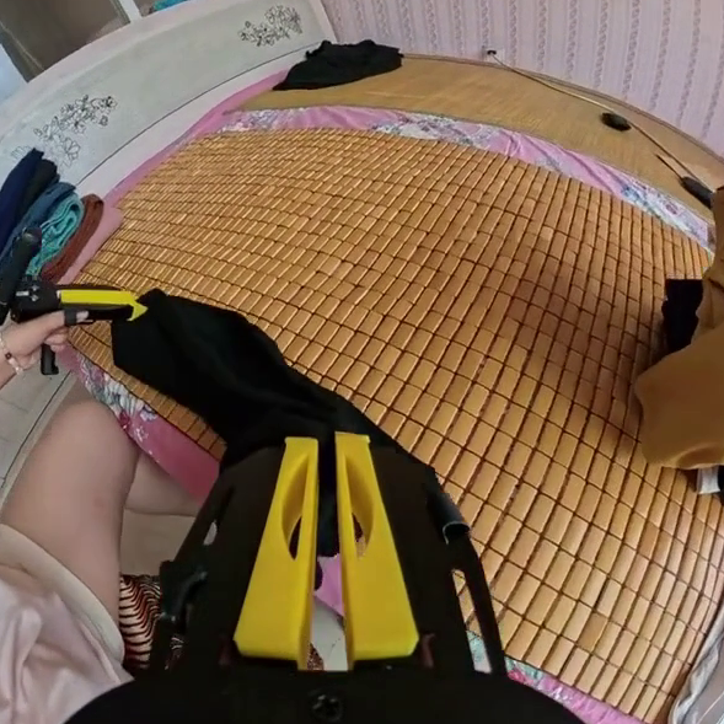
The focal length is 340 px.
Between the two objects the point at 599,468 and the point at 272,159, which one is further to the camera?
the point at 272,159

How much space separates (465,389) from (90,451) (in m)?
0.561

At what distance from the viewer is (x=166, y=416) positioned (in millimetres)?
450

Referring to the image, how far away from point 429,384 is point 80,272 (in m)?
0.936

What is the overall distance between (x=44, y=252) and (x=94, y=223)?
15.1 centimetres

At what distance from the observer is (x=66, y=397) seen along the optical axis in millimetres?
1213

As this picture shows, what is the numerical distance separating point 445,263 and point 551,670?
22.17 inches

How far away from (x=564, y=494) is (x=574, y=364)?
0.178 meters

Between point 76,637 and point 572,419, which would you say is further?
point 572,419

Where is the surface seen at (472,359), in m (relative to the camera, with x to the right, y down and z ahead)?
(0.142, -0.006, 0.433)

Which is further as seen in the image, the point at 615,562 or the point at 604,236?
the point at 604,236

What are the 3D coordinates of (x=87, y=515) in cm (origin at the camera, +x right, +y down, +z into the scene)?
(-37.8, 19.3, 34.2)

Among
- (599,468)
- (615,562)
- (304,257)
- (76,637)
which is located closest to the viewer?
(76,637)

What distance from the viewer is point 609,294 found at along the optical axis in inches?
18.83

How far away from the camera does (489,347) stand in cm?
44.3

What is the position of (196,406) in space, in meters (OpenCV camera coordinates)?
(-0.229, 0.055, 0.437)

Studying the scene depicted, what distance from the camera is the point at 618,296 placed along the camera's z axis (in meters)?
0.475

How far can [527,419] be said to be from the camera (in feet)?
1.263

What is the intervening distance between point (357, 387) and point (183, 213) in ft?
2.221

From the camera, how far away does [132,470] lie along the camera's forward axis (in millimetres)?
479

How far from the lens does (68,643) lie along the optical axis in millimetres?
176

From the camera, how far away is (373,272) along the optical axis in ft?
1.810

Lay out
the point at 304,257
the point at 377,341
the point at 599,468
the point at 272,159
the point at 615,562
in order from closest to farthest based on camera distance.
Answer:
the point at 615,562, the point at 599,468, the point at 377,341, the point at 304,257, the point at 272,159
